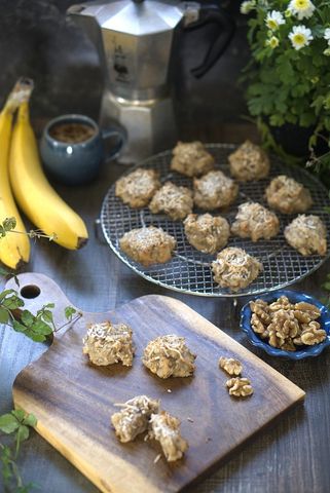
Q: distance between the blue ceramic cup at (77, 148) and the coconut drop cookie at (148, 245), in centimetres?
Roughly 16.0 cm in a straight line.
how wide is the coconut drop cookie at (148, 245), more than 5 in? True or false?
false
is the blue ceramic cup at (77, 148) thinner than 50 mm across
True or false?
false
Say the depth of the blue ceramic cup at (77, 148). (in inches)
The depth is 46.7 in.
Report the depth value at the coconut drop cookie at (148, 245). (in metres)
1.085 m.
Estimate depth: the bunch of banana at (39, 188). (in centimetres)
About 116.2 cm.
